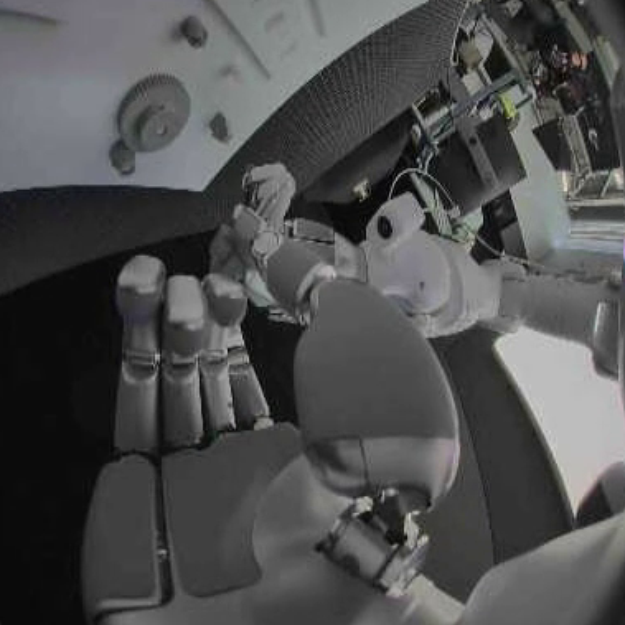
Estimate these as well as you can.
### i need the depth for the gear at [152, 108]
10.3 cm

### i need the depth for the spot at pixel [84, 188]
11.6 cm

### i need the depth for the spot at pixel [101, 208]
15.2 cm

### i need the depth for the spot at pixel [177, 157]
18.4 cm

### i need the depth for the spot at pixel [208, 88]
13.7 cm

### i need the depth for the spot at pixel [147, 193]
19.6 cm

